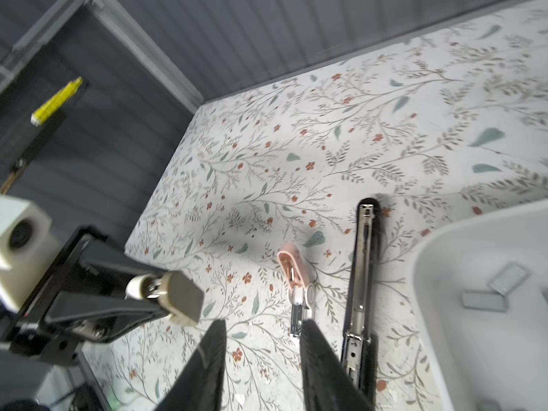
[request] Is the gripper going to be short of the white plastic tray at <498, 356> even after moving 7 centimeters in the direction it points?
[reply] no
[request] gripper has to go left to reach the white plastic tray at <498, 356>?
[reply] no
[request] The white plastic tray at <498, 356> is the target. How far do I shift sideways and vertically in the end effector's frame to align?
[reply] right 18.9 centimeters, down 9.9 centimeters
